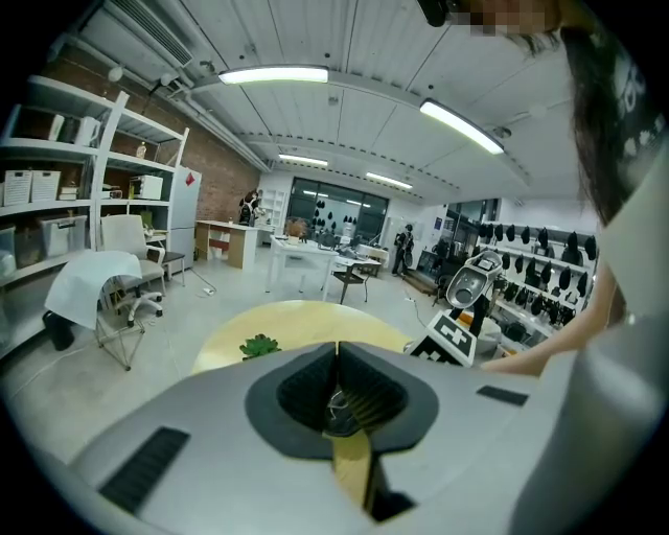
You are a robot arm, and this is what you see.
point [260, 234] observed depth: 454.0 cm
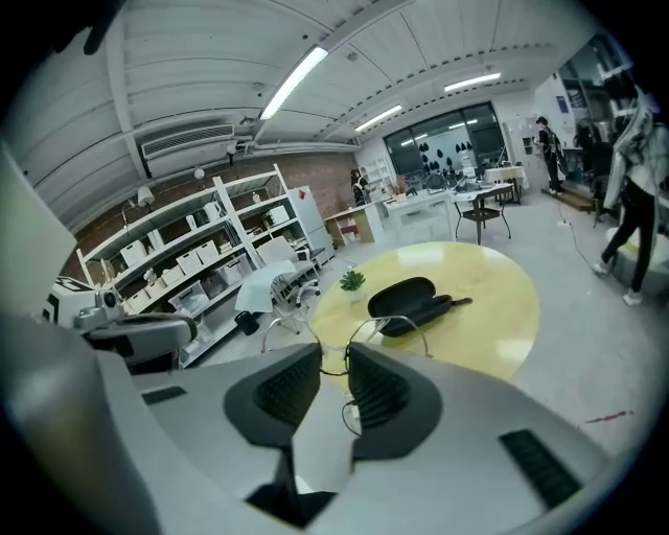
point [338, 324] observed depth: 40.1 cm
